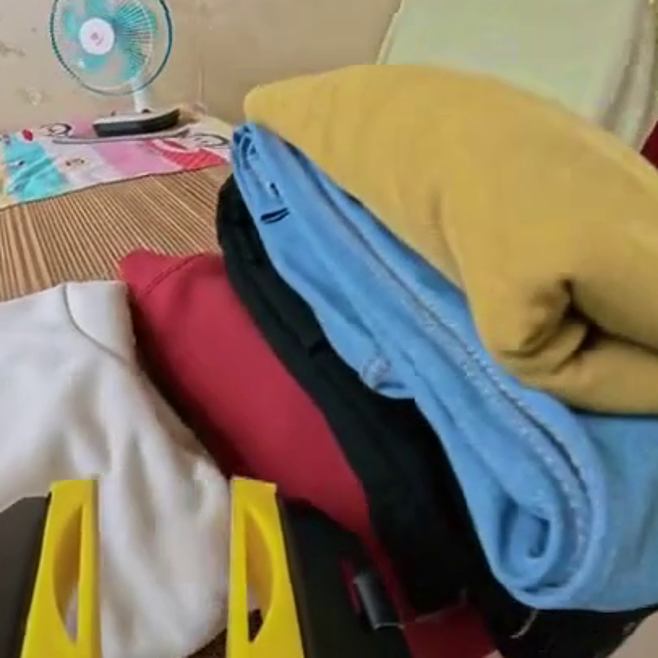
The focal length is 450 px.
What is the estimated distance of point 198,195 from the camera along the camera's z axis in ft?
2.804

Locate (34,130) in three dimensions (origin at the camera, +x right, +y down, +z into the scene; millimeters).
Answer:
(-790, -673, 1176)

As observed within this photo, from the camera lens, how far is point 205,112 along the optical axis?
1469 millimetres

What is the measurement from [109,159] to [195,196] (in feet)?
1.053

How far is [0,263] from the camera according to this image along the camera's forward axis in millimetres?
556

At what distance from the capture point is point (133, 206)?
76.7 centimetres

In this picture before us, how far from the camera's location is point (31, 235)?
63.6cm

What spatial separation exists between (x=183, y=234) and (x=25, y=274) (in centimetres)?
25.1

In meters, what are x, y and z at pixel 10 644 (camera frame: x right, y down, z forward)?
(-0.049, 0.048, 0.047)

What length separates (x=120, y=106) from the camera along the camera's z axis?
130.1cm

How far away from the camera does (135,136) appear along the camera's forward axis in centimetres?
115.0

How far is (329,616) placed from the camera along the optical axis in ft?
0.241

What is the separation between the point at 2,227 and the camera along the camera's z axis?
653 mm

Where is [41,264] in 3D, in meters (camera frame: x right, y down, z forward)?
(-0.383, -0.115, 0.564)
